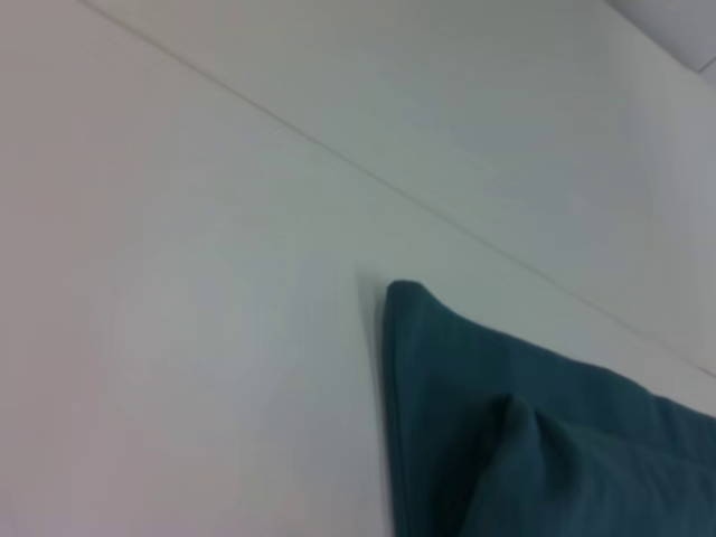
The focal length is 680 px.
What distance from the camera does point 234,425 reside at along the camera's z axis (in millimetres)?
209

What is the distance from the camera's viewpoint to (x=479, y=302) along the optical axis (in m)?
0.320

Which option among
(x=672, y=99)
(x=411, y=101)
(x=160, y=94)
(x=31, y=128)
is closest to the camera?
(x=31, y=128)

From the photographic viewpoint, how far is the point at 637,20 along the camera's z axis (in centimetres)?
83.2

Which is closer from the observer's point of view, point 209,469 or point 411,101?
point 209,469

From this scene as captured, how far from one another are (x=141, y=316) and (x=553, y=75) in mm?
453

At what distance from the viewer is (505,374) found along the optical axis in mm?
293

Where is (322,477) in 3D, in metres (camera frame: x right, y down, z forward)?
(-0.009, 0.065, 0.216)

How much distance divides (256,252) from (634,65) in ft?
2.007

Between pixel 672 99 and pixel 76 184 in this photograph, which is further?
pixel 672 99

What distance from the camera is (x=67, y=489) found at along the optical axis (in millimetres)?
171

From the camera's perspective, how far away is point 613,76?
25.83 inches

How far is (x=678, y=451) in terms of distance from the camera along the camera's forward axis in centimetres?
33.7

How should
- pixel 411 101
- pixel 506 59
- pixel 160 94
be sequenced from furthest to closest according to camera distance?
pixel 506 59
pixel 411 101
pixel 160 94

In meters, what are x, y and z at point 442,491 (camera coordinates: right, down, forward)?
(0.032, 0.076, 0.238)

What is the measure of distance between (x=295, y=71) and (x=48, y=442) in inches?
8.94

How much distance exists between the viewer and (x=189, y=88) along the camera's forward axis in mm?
287

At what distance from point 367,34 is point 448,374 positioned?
23.2cm

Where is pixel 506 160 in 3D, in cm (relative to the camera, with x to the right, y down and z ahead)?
(9.6, -7.0, 42.3)

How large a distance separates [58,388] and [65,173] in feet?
0.254

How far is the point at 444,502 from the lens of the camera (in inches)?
9.29

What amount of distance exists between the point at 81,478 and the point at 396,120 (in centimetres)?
25.8

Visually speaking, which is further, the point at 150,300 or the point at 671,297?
the point at 671,297
